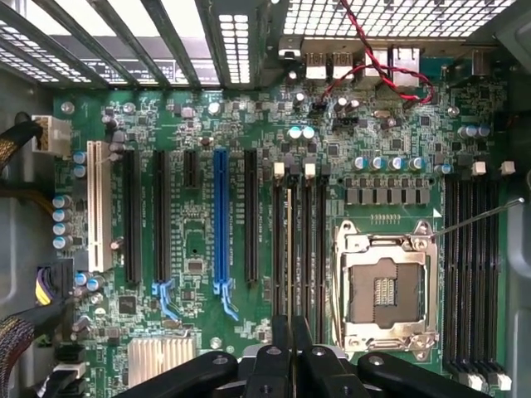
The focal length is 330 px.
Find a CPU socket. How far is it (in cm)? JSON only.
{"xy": [386, 275], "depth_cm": 23.3}
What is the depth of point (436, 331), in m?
0.234
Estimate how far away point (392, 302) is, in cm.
23.4
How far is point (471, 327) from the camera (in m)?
0.236
